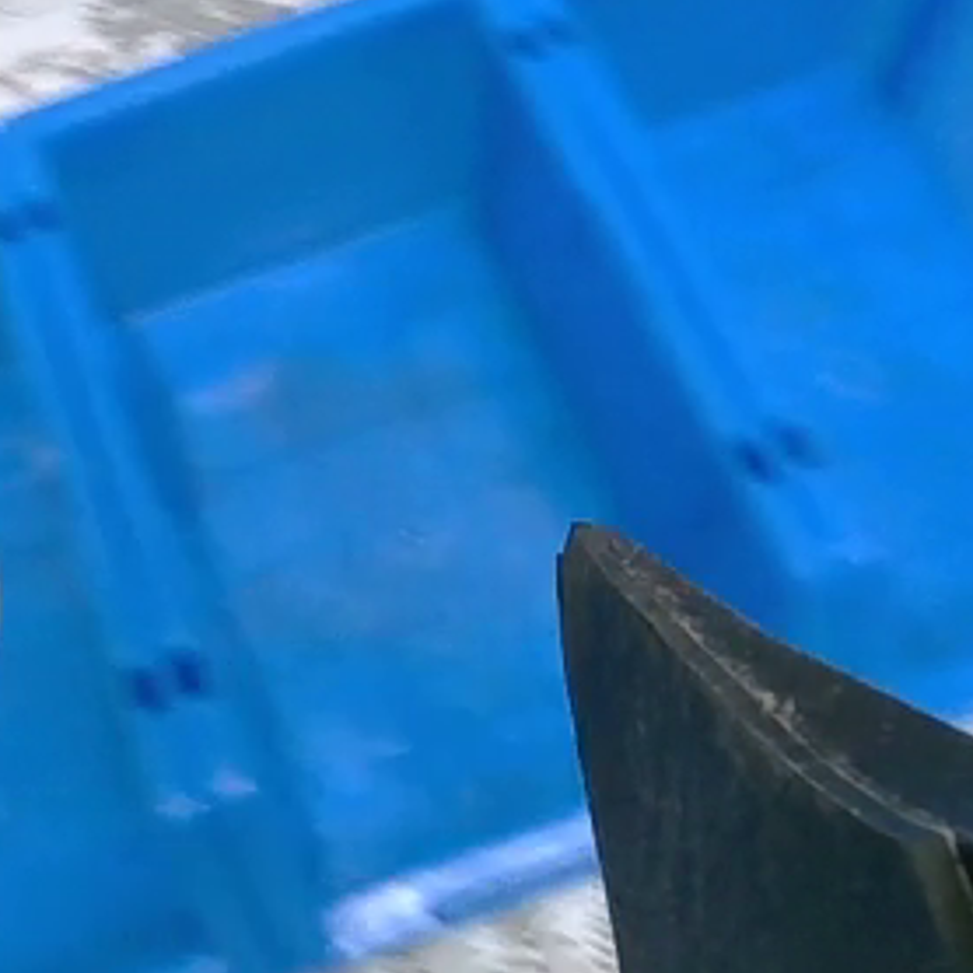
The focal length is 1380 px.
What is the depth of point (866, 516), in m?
0.424
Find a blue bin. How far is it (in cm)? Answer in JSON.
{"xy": [768, 215], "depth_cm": 47.4}
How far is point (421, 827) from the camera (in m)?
0.400
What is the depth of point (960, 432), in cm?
43.1
